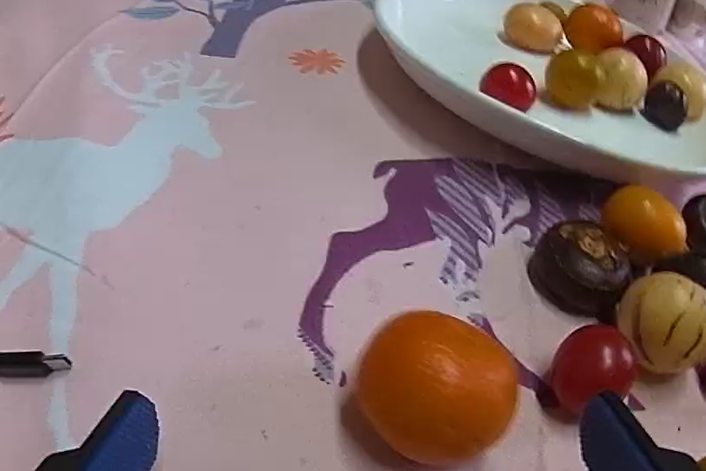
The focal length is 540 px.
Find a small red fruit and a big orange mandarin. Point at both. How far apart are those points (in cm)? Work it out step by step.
Small red fruit: pixel (508, 82), depth: about 26.2 cm
Big orange mandarin: pixel (436, 386), depth: about 13.0 cm
Gap in the image plane: about 13.3 cm
Depth gap = 26.2 - 13.0 = 13.2 cm
Distance = sqrt(gap in the image plane^2 + depth gap^2) = sqrt(13.3^2 + 13.2^2) = 18.7 cm
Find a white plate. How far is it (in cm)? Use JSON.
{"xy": [441, 23], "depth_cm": 35.7}
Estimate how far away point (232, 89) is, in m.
0.279
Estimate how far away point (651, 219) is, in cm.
20.7
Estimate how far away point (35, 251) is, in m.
0.179
